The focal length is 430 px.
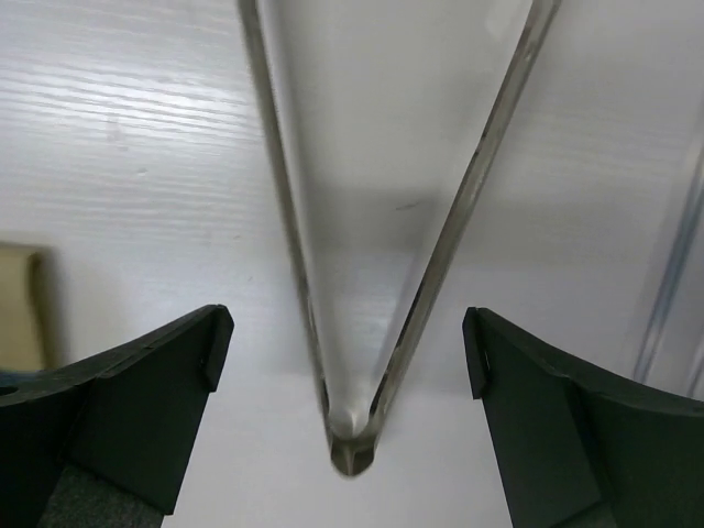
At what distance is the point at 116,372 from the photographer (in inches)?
3.47

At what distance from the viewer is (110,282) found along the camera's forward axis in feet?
0.615

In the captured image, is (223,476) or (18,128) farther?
(223,476)

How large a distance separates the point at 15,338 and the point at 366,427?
0.535 ft

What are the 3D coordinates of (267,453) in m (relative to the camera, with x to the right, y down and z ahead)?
(-0.048, 0.098, 0.219)

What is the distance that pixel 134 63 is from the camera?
0.160 metres

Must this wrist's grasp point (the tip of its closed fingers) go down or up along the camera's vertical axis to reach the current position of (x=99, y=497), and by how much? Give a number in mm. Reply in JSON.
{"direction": "down", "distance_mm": 27}

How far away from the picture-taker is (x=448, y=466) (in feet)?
0.738

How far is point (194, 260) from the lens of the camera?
0.185 meters

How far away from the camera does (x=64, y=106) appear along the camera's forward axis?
164mm

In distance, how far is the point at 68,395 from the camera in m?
0.075

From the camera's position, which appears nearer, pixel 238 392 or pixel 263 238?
pixel 263 238

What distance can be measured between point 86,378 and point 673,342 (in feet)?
0.775

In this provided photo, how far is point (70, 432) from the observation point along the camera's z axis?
74 millimetres

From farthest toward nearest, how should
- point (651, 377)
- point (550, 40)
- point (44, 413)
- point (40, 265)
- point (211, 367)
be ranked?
point (651, 377) > point (40, 265) > point (550, 40) > point (211, 367) > point (44, 413)

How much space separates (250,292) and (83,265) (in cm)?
7.2

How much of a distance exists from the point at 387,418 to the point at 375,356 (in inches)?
1.39

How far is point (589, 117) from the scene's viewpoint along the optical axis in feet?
0.556

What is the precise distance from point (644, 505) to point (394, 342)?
140 mm

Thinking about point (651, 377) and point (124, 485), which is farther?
point (651, 377)

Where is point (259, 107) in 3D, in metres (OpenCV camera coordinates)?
(-0.040, -0.059, 0.166)

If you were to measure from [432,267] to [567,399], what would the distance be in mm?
112

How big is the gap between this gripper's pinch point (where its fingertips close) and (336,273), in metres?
0.042

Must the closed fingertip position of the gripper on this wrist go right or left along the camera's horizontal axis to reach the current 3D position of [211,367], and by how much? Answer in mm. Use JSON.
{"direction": "left", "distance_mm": 43}

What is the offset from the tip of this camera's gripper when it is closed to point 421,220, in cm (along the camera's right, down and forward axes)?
(3.1, -3.6, 3.3)

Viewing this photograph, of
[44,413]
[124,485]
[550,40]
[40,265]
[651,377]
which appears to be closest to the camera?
[44,413]

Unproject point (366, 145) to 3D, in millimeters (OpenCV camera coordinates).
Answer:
(2, -46, 171)
